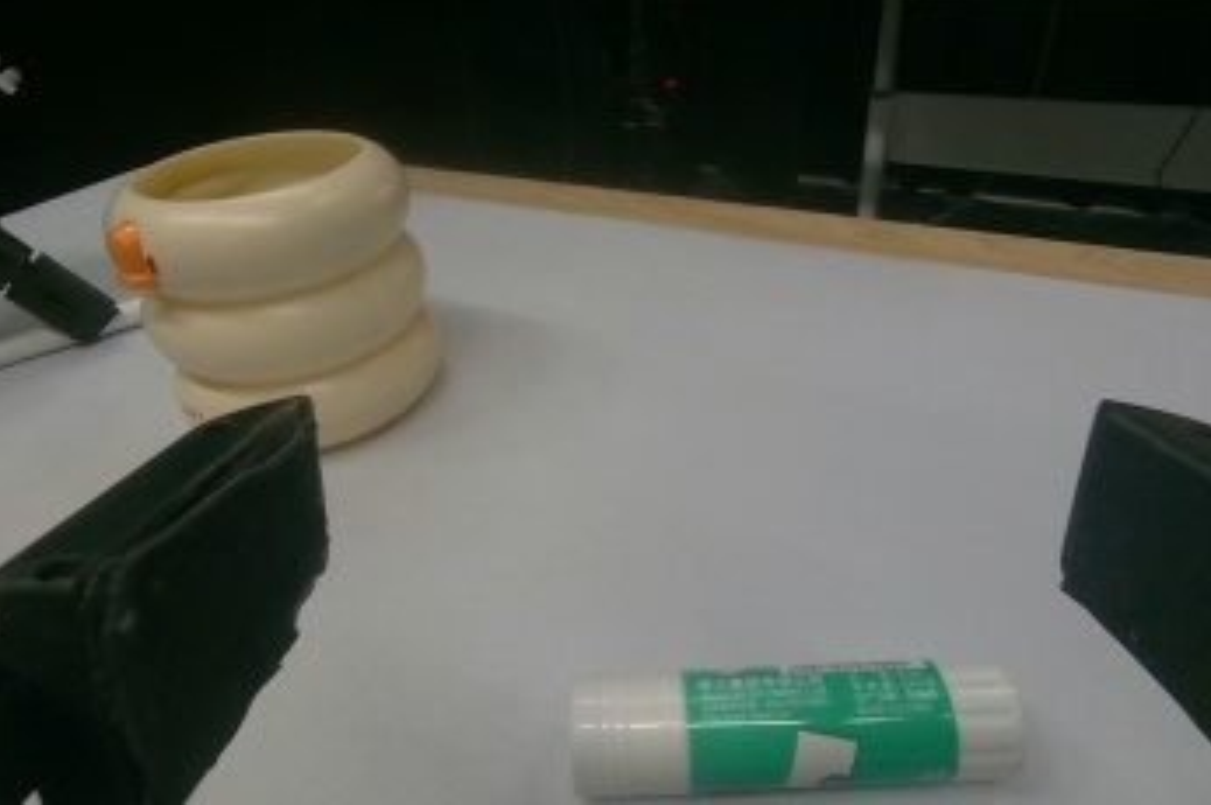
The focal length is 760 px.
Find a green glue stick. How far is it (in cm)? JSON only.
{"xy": [841, 726], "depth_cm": 16.1}
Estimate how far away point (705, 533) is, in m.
0.24
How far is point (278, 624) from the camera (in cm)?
7.8
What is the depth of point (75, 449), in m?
0.30
